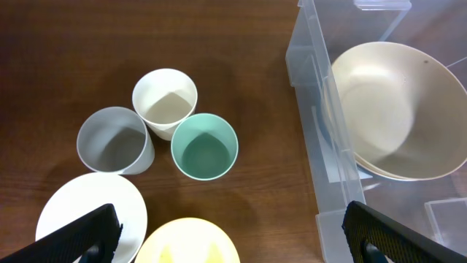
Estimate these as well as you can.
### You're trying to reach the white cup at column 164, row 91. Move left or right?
left

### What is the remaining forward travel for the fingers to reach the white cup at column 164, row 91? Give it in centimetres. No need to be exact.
25

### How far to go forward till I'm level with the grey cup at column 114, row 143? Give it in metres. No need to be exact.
0.21

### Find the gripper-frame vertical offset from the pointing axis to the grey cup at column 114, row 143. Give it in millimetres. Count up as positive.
-84

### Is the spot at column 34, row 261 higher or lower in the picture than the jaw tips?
lower

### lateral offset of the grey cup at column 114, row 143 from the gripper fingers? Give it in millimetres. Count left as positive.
164

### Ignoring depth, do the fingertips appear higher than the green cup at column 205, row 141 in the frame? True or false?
false

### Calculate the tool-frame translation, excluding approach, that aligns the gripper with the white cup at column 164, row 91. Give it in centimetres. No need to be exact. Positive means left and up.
10, -2

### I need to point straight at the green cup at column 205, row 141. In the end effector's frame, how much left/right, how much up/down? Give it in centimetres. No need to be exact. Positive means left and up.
4, -9

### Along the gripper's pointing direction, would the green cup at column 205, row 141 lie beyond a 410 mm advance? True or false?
false

